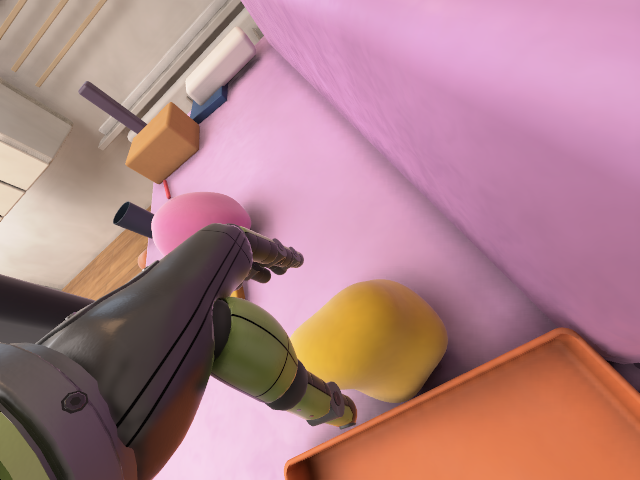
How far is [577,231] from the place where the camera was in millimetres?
126

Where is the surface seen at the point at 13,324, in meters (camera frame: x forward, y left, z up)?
(0.503, 0.605, -0.167)

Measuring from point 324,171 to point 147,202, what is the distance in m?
3.320

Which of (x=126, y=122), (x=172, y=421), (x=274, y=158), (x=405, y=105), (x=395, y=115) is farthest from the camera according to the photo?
(x=126, y=122)

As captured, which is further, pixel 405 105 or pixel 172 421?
pixel 405 105

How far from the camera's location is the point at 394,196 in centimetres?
38.9

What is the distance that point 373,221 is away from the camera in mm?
389

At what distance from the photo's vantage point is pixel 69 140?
2.375 meters

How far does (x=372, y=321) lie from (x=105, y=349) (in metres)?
0.186

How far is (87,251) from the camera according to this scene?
3.239 metres

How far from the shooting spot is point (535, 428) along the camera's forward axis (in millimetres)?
214

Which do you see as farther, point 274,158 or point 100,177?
point 100,177

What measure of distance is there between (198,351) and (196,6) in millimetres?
2915

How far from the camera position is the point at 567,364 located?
0.220 metres

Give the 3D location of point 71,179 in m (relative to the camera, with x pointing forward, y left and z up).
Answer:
(2.607, 2.540, 0.618)

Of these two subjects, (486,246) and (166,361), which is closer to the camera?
(166,361)

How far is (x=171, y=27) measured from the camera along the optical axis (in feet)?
6.850

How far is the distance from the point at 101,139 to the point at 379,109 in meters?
3.046

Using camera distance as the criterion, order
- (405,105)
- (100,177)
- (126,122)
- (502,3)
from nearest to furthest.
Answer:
(502,3) → (405,105) → (126,122) → (100,177)

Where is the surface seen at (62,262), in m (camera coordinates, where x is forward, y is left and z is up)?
(3.224, 3.255, -0.284)

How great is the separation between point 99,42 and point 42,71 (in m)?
0.504

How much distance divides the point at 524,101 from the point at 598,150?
34 millimetres

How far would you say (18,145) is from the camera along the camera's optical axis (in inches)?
65.86
